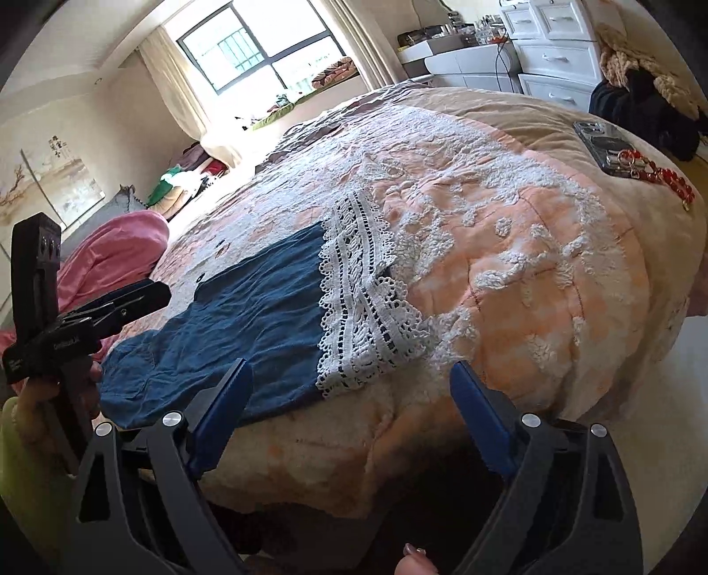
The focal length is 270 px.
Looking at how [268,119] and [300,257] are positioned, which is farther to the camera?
[268,119]

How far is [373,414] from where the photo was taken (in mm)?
147

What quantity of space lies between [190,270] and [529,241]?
0.59 m

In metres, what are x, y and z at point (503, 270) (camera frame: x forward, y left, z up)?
(0.151, -0.096, 0.013)

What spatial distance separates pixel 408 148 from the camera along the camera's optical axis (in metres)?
0.37

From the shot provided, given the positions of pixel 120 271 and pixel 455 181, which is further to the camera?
pixel 120 271

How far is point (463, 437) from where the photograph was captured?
0.12m

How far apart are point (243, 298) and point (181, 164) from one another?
8.940ft

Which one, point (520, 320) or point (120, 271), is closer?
point (520, 320)

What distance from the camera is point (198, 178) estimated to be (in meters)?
2.02

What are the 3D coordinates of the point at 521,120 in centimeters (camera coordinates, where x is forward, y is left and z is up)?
(27.8, -24.7, 24.7)

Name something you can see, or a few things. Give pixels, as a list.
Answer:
- lace hem (363,306)
- pink blanket (111,256)

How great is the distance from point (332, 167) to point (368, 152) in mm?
85

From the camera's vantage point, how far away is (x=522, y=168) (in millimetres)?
212

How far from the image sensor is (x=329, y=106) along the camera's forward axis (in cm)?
243.0

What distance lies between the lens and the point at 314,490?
0.16 m

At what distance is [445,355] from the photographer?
0.14 meters

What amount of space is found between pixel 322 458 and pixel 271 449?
4.2 centimetres
